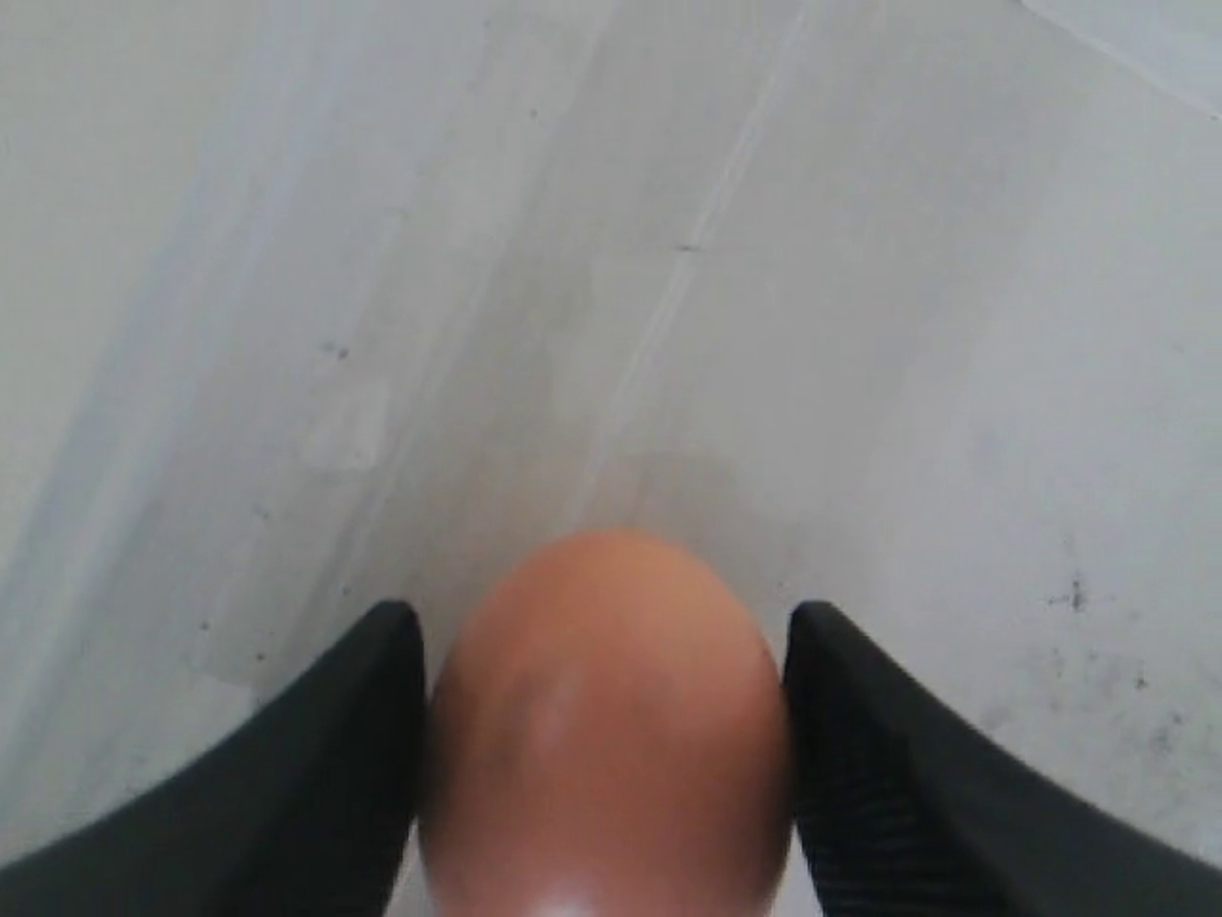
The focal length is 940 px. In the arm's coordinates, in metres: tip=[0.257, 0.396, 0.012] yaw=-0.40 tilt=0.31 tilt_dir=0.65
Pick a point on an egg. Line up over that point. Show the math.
Egg: pixel (608, 768)
Spot straight below the gripper: (602, 671)
Offset right in the picture ≈ -0.004 m
Offset up in the picture ≈ 0.002 m
Picture right, in the arm's axes = (cos(yaw), sin(yaw)) = (cos(-0.40), sin(-0.40)) = (0.921, -0.389)
Picture up, in the arm's axes = (-sin(yaw), cos(yaw)) = (0.389, 0.921)
Move = offset right × picture right + offset up × picture up = -0.004 × (0.921, -0.389) + 0.002 × (0.389, 0.921) = (-0.003, 0.003) m
New position = tip + move = (0.257, 0.396) + (-0.003, 0.003) = (0.254, 0.399) m
Length of the move = √((-0.003)² + 0.003²) = 0.004 m
Lined up already (within 0.02 m)? 0.004 < 0.02, so yes
